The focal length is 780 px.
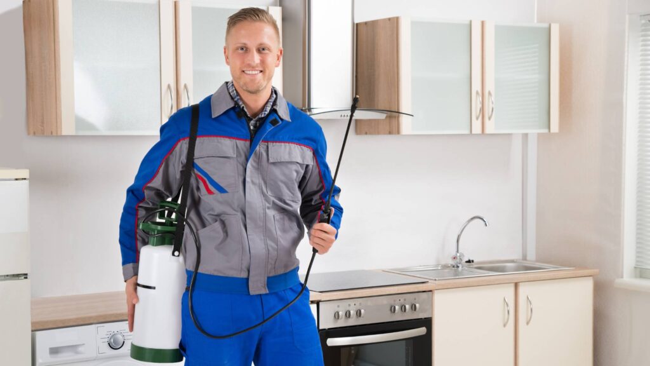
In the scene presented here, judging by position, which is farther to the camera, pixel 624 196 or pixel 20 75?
pixel 624 196

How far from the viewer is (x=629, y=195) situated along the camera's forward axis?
404cm

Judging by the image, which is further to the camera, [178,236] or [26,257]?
[26,257]

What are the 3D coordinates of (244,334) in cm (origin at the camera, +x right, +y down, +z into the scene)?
(-23, 43, 222)

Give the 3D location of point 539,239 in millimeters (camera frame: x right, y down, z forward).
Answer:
(1266, 335, 4586)

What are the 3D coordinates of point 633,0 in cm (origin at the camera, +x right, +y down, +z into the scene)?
(156, -92, 393)

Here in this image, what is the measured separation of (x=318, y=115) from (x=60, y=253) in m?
1.31

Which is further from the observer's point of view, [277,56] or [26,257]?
[26,257]

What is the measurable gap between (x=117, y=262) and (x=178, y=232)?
147 centimetres

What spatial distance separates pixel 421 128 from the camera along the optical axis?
3.83 meters

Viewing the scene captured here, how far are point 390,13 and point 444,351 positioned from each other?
69.1 inches

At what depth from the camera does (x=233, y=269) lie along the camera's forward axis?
87.9 inches

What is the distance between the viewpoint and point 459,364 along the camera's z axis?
12.2 feet

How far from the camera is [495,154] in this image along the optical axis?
4.50 meters

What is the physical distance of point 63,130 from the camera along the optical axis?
3088mm

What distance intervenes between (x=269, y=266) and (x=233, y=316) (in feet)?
0.57

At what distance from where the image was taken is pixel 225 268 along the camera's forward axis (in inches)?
87.9

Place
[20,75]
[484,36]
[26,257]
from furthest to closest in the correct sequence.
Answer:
[484,36], [20,75], [26,257]

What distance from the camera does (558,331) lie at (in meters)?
4.02

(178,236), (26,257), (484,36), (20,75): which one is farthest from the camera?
(484,36)

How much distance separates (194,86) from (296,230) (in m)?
1.20

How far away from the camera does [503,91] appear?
403cm

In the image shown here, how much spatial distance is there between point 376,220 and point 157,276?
6.80 feet
